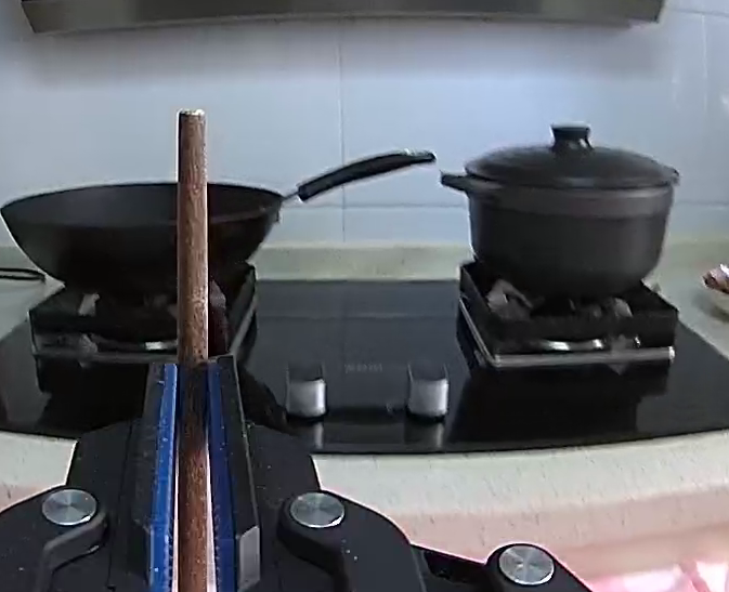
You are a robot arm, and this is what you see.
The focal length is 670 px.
Between point (147, 501) and point (472, 66), which is further from where the shot was taken?
point (472, 66)
Is point (105, 340) less than 30 centimeters out from the lens?
no
Which of these is closer to the viewer: point (624, 161) or point (726, 102)?
point (624, 161)
Compute the depth of point (692, 44) in camera coordinates. A rough figure will do.
95 centimeters
Is it more than 220 centimeters from the camera to point (106, 55)?
no
Measure the straight-line distance from point (105, 340) to point (726, 102). A rough figure will do.
101 centimeters
